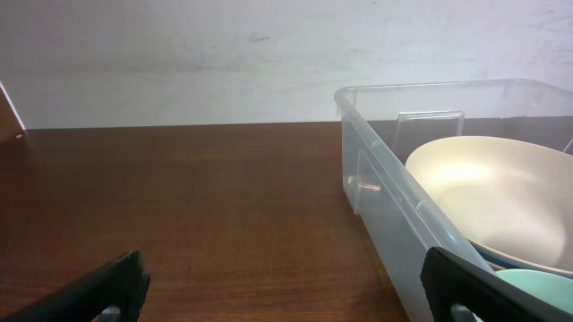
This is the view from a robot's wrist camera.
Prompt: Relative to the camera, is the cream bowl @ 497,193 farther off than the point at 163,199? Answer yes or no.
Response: no

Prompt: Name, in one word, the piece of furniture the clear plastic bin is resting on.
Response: Table

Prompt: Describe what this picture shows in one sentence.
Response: A clear plastic bin holding a cream dish and a pale green item sits on a dark brown wooden surface in front of a pale wall, with two black gripper fingers at the bottom edge.

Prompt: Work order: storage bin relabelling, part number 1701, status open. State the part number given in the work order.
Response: The part number is 1701.

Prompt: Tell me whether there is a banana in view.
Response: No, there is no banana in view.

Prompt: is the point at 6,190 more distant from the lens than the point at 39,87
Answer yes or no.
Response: no

